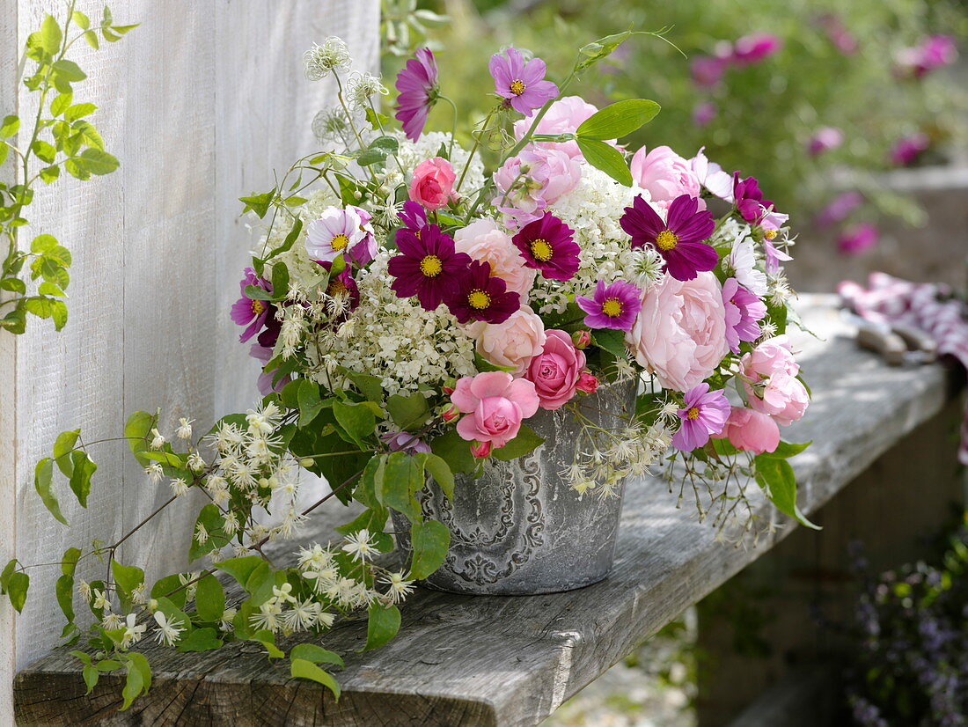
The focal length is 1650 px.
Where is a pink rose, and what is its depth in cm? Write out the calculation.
Pixel: (680, 330)
Endpoints: (668, 387), (700, 273)
Size in pixels = sqrt((700 - 668)^2 + (387 - 273)^2) = 118 px
Real size ≈ 8.6 cm
Depth = focal length * real size / size in pixels = 1650 * 8.6 / 118 = 120.3 cm
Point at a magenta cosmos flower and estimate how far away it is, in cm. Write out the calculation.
Pixel: (674, 234)
Endpoints: (626, 207), (717, 261)
Size in pixels = sqrt((717 - 626)^2 + (261 - 207)^2) = 106 px
Real size ≈ 7.7 cm
Depth = focal length * real size / size in pixels = 1650 * 7.7 / 106 = 119.9 cm
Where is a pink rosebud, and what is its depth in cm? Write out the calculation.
Pixel: (494, 407)
Endpoints: (457, 422), (535, 393)
Size in pixels = sqrt((535 - 457)^2 + (422 - 393)^2) = 83 px
Real size ≈ 5.8 cm
Depth = focal length * real size / size in pixels = 1650 * 5.8 / 83 = 115.3 cm
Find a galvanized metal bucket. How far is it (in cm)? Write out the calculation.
Pixel: (529, 515)
Endpoints: (437, 589), (633, 410)
Size in pixels = sqrt((633 - 437)^2 + (589 - 410)^2) = 265 px
Real size ≈ 20.6 cm
Depth = focal length * real size / size in pixels = 1650 * 20.6 / 265 = 128.3 cm
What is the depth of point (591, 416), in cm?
127.7
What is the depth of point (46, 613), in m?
1.228
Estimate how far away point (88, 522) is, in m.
1.252
